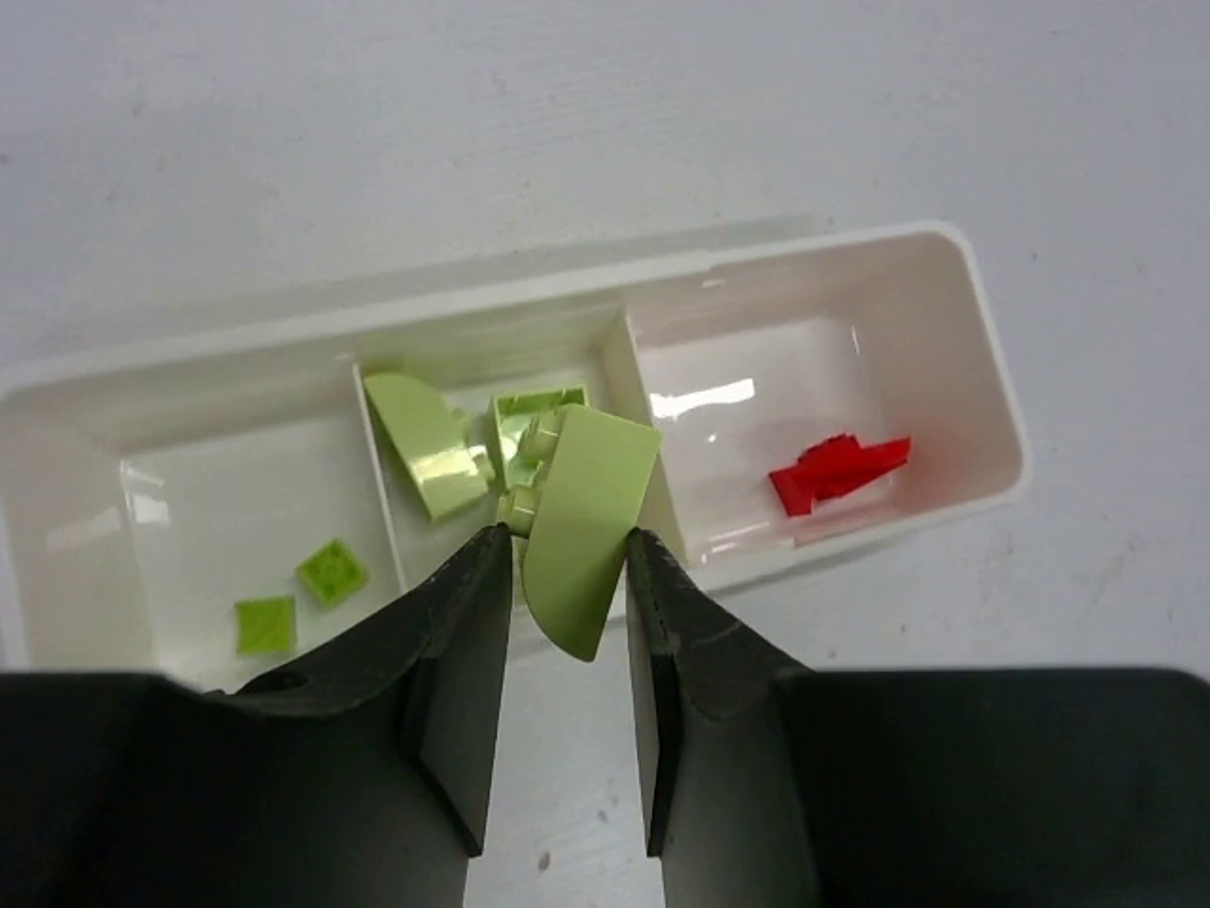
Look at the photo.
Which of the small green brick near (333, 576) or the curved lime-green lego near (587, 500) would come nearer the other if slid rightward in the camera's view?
The small green brick.

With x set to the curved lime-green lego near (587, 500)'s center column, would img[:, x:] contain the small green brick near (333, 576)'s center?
No.

